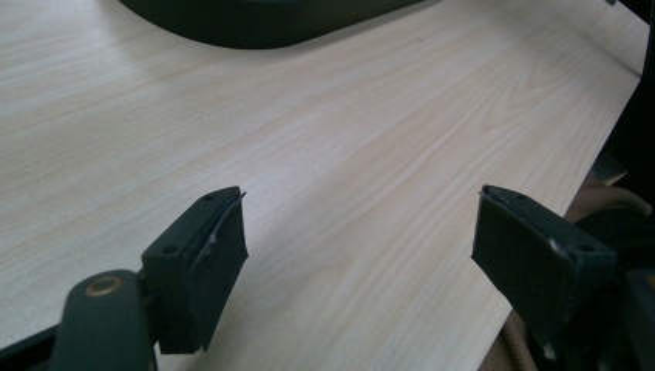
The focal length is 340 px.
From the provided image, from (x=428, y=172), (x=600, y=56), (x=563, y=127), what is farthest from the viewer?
(x=600, y=56)

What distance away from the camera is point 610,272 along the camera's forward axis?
0.065 meters

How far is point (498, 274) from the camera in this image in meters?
0.089

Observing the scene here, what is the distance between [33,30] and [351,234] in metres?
0.169

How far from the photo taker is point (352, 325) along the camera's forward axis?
0.440 ft

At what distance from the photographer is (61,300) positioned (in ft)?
0.354

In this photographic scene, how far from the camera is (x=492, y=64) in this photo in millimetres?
263

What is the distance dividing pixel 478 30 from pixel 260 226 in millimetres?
257

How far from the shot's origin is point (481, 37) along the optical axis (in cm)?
27.7

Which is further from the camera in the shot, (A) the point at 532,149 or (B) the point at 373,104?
(A) the point at 532,149

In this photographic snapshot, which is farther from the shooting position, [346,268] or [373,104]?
[373,104]

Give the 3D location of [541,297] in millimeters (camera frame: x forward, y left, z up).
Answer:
(74, -48, -25)

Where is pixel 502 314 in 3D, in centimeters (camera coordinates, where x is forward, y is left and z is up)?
(15.8, -8.3, -6.1)

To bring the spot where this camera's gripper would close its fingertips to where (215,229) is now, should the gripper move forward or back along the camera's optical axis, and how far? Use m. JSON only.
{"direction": "back", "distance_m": 0.038}

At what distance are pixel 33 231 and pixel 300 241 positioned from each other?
0.310 ft

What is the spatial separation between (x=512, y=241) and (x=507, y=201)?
0.41 inches

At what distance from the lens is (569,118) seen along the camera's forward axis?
262 mm

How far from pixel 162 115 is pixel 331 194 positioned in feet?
0.277

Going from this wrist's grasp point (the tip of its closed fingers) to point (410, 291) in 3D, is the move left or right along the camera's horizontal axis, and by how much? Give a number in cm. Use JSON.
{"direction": "right", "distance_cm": 2.7}

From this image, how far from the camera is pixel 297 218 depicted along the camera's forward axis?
0.148m

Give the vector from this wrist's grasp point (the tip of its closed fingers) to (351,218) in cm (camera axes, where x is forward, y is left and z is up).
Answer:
(4.3, -0.1, -0.8)

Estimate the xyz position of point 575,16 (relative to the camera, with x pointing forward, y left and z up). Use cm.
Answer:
(37.0, -27.6, 18.9)

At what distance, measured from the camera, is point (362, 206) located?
162 mm

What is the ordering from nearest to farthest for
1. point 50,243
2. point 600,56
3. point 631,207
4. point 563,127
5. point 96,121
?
point 50,243 → point 96,121 → point 563,127 → point 631,207 → point 600,56

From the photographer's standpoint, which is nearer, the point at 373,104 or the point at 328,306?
the point at 328,306

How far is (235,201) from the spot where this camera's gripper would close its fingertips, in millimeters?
42
